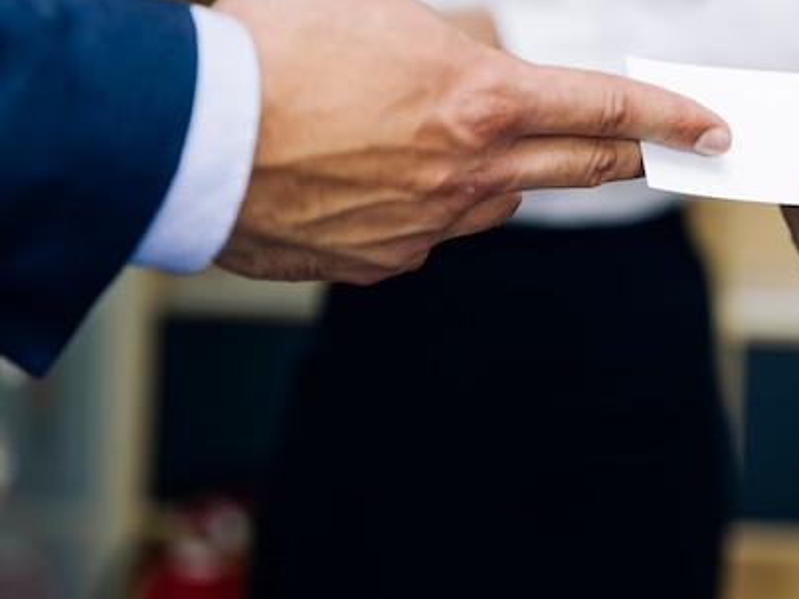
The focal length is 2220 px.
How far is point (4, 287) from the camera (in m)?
0.770
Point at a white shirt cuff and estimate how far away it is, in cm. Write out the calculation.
Position in the image: (210, 151)
Opposite edges: (180, 271), (240, 22)
Apparent span = sqrt((240 - 180)^2 + (271 - 22)^2) = 256 px
True span ≈ 9.0 cm
Depth = focal length * true span / apparent span = 2220 * 9.0 / 256 = 78.0 cm
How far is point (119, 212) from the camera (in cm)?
77.0
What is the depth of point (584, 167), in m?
0.857
